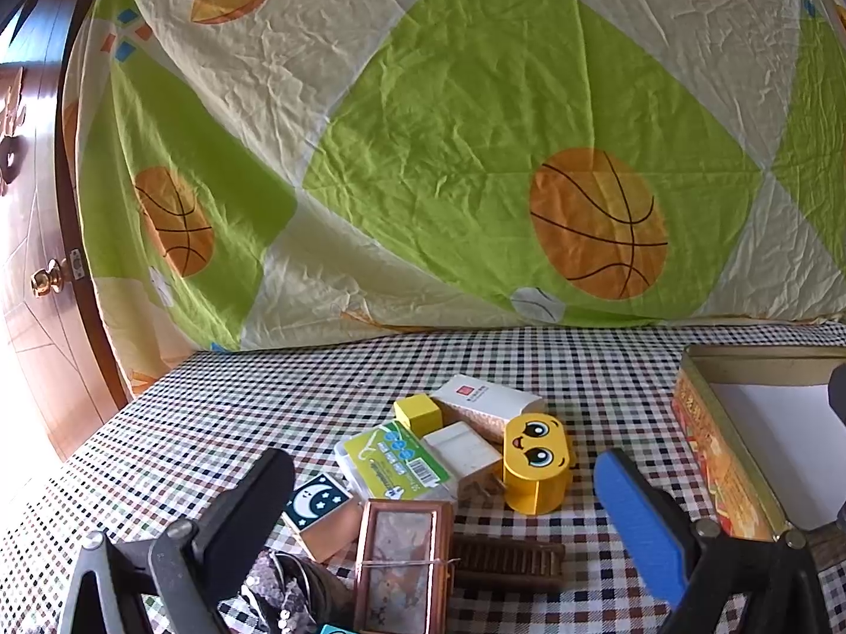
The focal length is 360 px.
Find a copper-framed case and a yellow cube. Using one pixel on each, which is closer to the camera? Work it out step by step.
Copper-framed case: pixel (399, 602), depth ≈ 12.4 cm
Yellow cube: pixel (416, 412), depth ≈ 24.7 cm
Comparison: 12.4 < 24.7
Closer: copper-framed case
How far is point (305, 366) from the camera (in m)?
0.398
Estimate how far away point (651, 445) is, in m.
0.226
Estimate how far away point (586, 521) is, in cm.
18.0
